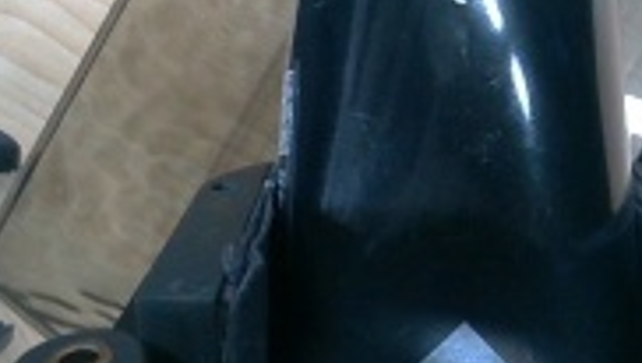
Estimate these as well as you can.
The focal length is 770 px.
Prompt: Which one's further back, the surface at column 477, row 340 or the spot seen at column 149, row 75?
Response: The spot seen at column 149, row 75

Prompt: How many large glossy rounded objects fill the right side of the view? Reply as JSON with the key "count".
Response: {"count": 1}

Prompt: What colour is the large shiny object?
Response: The large shiny object is black.

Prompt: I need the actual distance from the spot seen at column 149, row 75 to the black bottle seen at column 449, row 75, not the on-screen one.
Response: 7.3in

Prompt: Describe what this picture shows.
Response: A large glossy dark object fills much of a blurry close-up, with dark gripper-like parts beside it and a mottled tan surface and pale wood behind.

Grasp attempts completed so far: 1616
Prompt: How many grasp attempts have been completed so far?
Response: 1616 grasp attempts

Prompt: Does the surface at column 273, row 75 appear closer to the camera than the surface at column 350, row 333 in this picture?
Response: No

